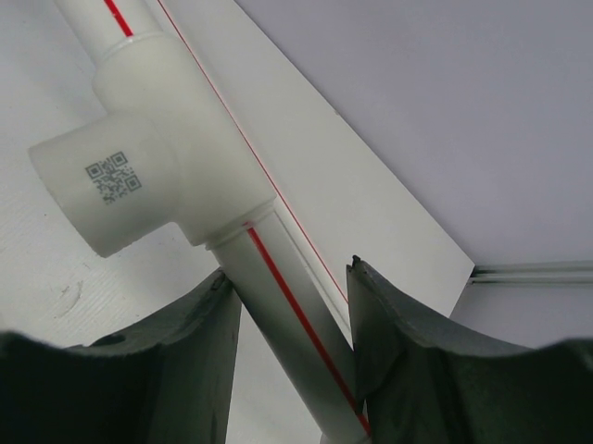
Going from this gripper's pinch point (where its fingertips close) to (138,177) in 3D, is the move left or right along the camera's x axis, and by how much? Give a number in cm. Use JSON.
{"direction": "left", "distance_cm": 4.3}

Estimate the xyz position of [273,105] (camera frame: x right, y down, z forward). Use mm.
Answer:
(-38, -191, 571)

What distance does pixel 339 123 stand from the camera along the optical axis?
0.62 m

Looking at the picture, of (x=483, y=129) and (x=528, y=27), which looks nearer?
(x=528, y=27)

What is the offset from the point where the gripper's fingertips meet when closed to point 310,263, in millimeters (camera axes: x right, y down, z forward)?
(22, 38, 405)

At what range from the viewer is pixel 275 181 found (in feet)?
1.81

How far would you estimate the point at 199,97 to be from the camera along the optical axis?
11.2 centimetres

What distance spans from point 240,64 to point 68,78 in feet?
0.77

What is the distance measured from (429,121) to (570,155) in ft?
0.59

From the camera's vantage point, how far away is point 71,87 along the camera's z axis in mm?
449

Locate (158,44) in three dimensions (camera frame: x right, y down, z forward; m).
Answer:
(-0.042, -0.056, 0.110)

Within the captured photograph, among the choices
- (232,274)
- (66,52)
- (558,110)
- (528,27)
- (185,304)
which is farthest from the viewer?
(66,52)

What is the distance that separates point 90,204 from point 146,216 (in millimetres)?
16

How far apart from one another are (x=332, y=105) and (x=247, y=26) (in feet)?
0.61

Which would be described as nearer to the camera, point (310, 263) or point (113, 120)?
point (113, 120)

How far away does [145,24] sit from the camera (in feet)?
0.36

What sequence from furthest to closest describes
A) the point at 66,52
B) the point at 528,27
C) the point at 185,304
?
the point at 66,52
the point at 528,27
the point at 185,304

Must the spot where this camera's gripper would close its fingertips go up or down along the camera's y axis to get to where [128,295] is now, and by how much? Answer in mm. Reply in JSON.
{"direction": "down", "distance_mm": 67}

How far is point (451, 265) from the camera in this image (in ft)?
2.27

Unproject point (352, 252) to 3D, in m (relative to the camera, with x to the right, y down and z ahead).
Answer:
(0.090, 0.042, 0.596)

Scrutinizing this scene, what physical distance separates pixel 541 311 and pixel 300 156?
462 millimetres

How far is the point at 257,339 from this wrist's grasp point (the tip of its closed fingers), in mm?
386

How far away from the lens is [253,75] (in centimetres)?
56.2

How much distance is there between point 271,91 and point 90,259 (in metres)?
0.36

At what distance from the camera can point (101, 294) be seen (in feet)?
1.41

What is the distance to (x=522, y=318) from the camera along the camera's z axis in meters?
0.59
